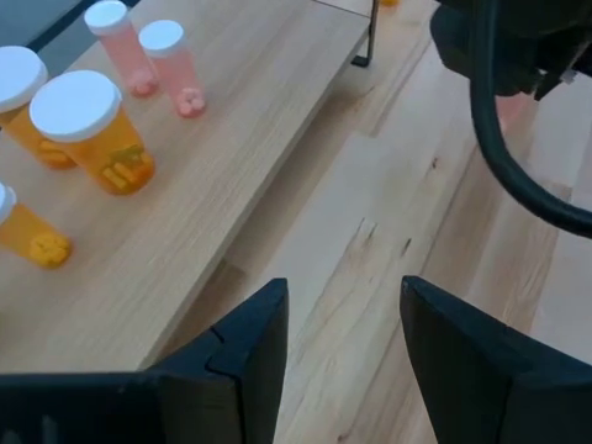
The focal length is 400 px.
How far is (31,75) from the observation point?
22.4cm

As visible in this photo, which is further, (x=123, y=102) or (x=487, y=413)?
(x=123, y=102)

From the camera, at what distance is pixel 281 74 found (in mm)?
307

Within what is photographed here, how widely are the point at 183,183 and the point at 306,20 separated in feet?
0.589

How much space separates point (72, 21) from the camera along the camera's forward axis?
1.747 meters

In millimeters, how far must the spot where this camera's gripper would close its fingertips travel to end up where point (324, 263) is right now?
176

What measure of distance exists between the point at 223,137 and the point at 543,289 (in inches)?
9.60

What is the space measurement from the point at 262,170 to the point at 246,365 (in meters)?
0.214

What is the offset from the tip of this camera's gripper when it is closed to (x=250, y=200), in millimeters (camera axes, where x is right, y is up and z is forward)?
(-42, 34, 150)

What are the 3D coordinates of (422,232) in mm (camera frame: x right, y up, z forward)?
(93, -8, 291)

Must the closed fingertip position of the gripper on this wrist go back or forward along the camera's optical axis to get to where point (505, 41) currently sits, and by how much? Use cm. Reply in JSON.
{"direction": "forward", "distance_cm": 5.7}

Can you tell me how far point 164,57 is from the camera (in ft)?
0.792

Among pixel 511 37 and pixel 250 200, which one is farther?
pixel 250 200

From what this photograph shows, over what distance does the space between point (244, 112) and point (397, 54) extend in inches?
6.91

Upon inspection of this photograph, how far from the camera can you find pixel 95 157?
0.751ft

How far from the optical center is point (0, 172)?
278 mm

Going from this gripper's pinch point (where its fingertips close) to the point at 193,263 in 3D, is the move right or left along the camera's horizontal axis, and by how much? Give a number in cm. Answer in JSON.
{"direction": "left", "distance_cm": 7.5}

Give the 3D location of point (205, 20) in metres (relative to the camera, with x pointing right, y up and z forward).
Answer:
(-0.077, 0.171, 0.341)

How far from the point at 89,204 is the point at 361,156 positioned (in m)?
0.203

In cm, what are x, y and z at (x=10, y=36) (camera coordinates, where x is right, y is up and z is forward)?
(-121.2, 78.8, 172.3)

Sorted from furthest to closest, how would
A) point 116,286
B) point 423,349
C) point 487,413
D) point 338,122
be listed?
point 338,122, point 116,286, point 423,349, point 487,413

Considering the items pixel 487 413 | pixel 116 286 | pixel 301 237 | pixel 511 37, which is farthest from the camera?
pixel 301 237

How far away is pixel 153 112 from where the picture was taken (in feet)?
0.973

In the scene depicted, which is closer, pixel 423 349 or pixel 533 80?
pixel 423 349

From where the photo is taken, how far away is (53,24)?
5.726 feet

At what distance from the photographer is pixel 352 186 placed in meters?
0.312

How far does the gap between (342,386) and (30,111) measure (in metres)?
0.235
